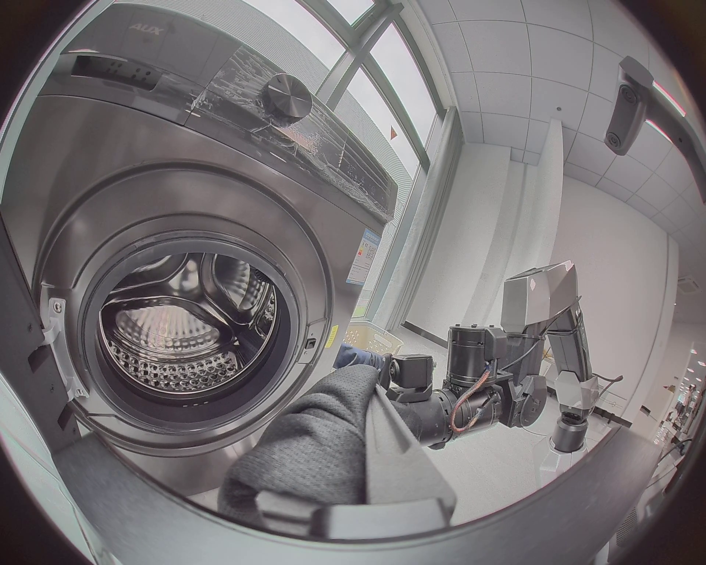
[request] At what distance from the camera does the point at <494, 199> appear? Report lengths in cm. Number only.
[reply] 191.4
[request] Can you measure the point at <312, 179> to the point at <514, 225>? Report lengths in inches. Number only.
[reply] 101.3
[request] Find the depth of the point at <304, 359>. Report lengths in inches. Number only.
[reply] 14.4
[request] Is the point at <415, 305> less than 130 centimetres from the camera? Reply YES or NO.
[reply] NO.
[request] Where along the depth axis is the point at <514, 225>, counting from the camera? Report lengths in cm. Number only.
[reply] 178.5
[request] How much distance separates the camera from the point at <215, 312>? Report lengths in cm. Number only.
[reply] 46.4
